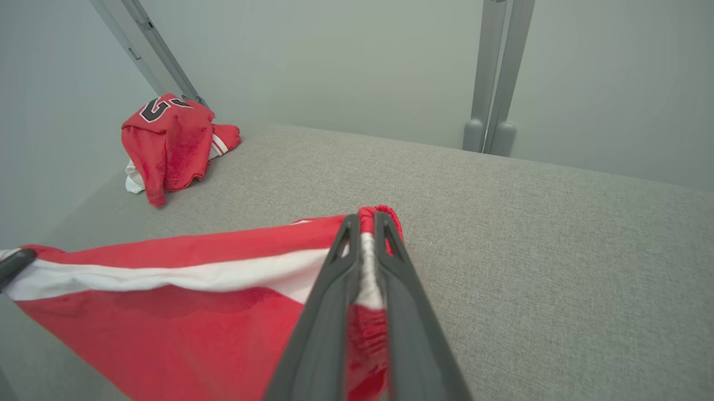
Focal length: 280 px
I'd like the distance from the camera to the pale wall @ (x=334, y=56). Answer in cm. A rough figure will do. Just the number. 65
